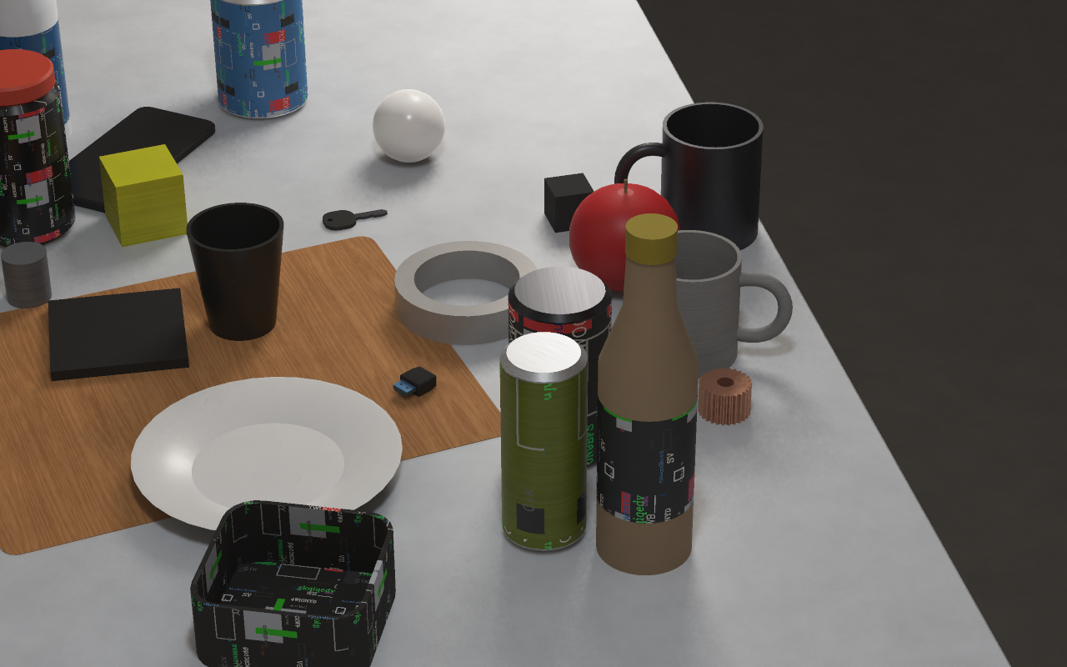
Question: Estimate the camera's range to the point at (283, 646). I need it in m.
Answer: 1.44

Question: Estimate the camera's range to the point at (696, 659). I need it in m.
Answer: 1.47

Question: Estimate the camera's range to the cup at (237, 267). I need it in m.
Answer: 1.72

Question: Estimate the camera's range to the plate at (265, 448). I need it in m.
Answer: 1.64

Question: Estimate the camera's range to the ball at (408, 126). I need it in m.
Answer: 1.94

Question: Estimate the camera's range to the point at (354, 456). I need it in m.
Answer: 1.63

